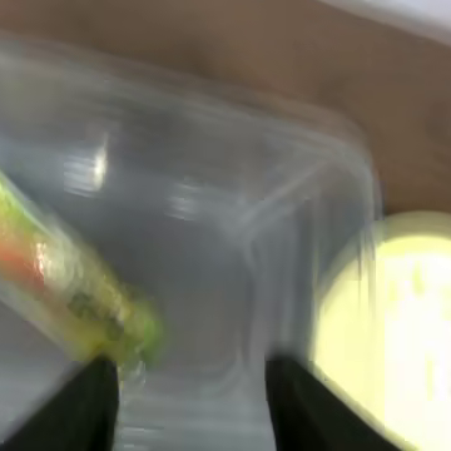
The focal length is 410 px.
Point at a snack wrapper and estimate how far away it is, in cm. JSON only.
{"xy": [34, 276], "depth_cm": 21.0}
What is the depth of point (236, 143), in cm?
27.4
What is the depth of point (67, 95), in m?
0.26
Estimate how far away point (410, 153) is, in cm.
30.0
